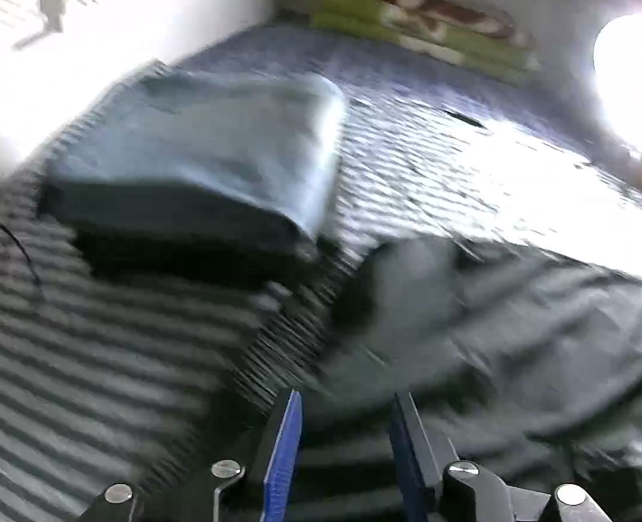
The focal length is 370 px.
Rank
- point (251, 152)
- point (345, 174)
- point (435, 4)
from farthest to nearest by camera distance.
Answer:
point (435, 4)
point (345, 174)
point (251, 152)

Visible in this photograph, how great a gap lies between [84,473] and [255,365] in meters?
0.184

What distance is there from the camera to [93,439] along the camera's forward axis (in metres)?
0.238

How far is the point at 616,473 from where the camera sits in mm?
230

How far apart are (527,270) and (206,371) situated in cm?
40.2

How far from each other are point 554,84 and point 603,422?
4.374 feet

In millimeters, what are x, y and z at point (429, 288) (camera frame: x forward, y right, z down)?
(379, 117, 28)

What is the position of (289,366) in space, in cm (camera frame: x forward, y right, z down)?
(29.5, -2.7, 8.7)

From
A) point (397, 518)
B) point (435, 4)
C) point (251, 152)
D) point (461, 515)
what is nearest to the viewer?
point (461, 515)

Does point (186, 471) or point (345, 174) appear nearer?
point (186, 471)

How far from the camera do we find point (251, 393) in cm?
28.2

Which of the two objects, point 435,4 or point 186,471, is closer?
point 186,471

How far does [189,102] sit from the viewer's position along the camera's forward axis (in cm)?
40.7

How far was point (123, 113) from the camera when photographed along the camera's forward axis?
0.373 metres

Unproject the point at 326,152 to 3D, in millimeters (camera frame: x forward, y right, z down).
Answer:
(358, 4, -110)

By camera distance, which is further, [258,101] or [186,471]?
[258,101]

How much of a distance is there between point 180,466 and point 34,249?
34.9 centimetres

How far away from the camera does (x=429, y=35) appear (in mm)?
1083

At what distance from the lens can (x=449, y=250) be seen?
425mm

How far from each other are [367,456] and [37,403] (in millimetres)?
304

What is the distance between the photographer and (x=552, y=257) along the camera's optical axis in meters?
0.455

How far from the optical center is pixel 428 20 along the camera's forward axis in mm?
1051

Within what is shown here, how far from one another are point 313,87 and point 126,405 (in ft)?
1.343
